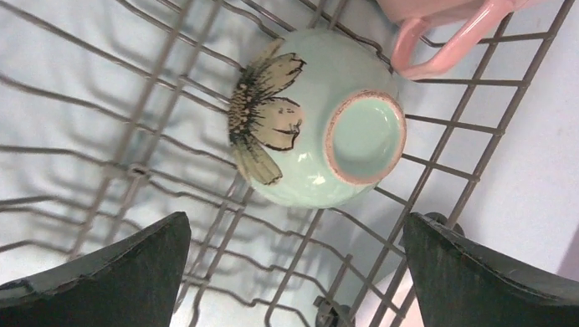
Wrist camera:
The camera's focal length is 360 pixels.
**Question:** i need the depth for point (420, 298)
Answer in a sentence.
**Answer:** Point (420, 298) lies at roughly 4.9 inches from the camera.

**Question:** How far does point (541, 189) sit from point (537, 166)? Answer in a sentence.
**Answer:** From point (537, 166) to point (541, 189) it is 1.2 inches.

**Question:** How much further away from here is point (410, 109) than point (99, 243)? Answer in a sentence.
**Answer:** From the camera, point (410, 109) is more distant than point (99, 243) by 2.5 inches.

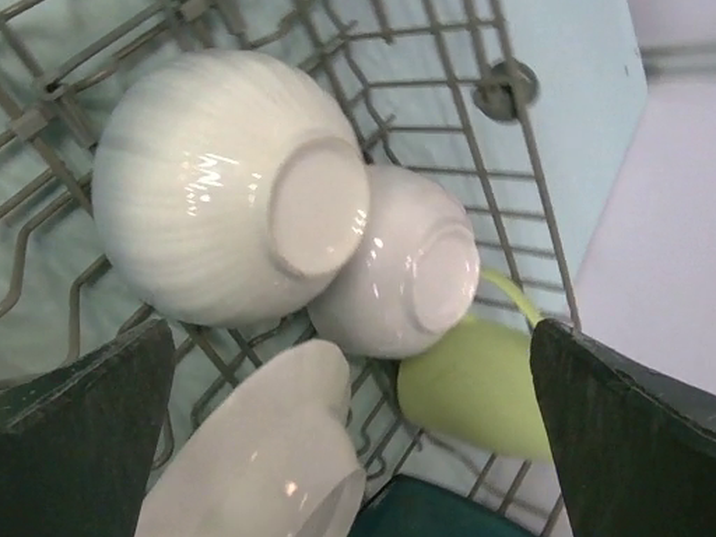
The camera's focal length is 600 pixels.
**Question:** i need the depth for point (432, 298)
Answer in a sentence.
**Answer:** Point (432, 298) lies at roughly 12.3 inches from the camera.

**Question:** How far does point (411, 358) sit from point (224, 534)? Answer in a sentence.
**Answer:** From point (224, 534) to point (411, 358) it is 7.6 inches.

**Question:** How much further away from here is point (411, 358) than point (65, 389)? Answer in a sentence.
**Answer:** From the camera, point (411, 358) is more distant than point (65, 389) by 11.2 inches.

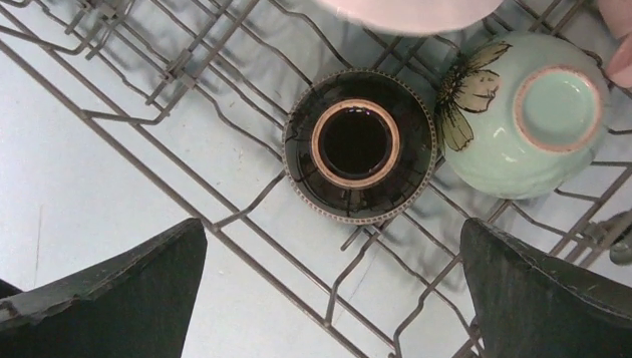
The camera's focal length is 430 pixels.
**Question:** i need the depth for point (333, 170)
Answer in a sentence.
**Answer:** Point (333, 170) lies at roughly 10.5 inches from the camera.

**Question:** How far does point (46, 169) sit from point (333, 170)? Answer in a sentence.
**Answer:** From point (333, 170) to point (46, 169) it is 9.9 inches.

